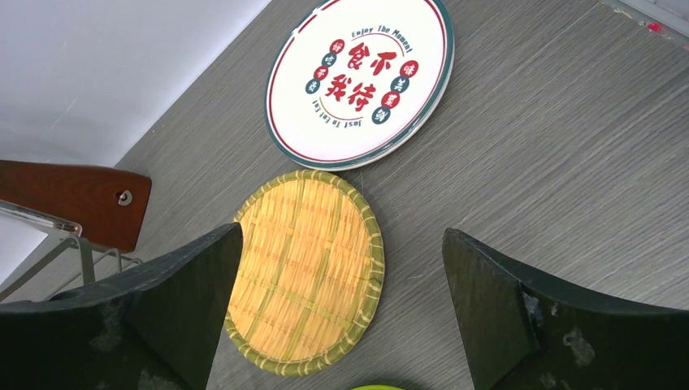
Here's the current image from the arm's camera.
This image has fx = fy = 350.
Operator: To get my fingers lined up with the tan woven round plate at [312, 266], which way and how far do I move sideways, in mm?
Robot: 28mm to the left to line up with the tan woven round plate at [312, 266].
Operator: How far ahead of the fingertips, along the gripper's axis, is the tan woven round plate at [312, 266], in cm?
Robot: Roughly 7cm ahead of the tips.
